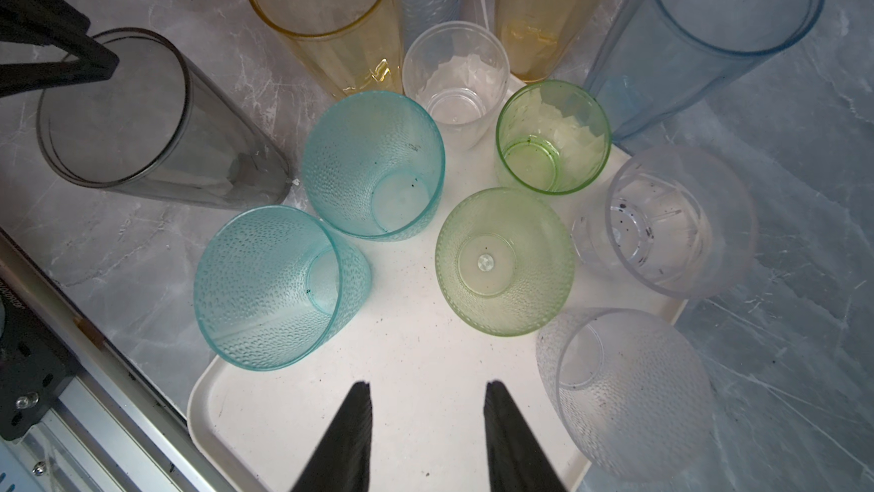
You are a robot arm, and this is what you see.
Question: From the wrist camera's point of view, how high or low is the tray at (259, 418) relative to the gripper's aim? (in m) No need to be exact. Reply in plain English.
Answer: You need 0.18 m down.

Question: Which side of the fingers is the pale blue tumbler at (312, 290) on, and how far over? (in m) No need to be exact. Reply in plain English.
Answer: From here, 0.10 m left.

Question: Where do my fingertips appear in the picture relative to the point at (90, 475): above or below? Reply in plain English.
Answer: The fingertips appear above the point at (90, 475) in the picture.

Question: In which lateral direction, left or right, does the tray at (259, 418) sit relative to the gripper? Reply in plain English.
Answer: Pretty sure it's left.

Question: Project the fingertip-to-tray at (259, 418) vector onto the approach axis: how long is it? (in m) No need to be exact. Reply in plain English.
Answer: 0.11 m ahead.

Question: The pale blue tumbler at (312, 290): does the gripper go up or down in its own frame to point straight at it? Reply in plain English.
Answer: It's down in the gripper's frame.

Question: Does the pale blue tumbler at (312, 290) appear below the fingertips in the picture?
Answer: No.

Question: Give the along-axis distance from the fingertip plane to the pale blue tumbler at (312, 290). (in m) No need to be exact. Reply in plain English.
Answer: 0.17 m.

